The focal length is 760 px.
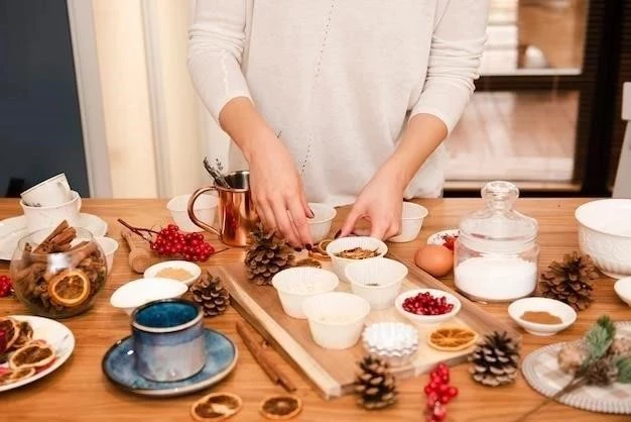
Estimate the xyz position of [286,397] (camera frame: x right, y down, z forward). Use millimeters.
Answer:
(-36, 232, 949)

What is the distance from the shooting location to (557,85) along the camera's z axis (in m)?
3.79

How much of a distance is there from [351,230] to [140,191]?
2.16m

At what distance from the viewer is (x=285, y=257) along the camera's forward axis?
1.26 meters

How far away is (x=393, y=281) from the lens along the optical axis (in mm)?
1156

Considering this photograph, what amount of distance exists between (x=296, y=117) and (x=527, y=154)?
8.63 feet

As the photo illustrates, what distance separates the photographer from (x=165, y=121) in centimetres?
323

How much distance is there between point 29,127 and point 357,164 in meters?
1.45

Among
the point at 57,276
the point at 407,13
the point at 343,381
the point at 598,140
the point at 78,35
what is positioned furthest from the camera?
the point at 598,140

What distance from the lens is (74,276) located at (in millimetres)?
1135

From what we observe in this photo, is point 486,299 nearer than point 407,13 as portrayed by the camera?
Yes

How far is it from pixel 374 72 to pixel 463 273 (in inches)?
23.7

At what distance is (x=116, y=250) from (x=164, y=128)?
1.90m

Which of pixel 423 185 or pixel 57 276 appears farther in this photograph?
pixel 423 185

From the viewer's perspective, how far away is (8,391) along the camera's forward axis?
3.20ft

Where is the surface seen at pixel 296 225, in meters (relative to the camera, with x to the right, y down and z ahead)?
(-0.03, 0.03, 1.34)

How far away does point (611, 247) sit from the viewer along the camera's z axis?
1.26 m

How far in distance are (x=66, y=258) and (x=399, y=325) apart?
0.50 m

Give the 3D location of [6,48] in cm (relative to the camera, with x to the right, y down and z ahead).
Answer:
(-103, -54, 255)

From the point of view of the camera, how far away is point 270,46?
5.47ft

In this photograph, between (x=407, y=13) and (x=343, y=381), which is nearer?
(x=343, y=381)

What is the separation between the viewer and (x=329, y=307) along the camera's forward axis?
1.09 m

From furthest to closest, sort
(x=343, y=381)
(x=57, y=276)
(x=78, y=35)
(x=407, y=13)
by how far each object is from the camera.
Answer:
(x=78, y=35)
(x=407, y=13)
(x=57, y=276)
(x=343, y=381)
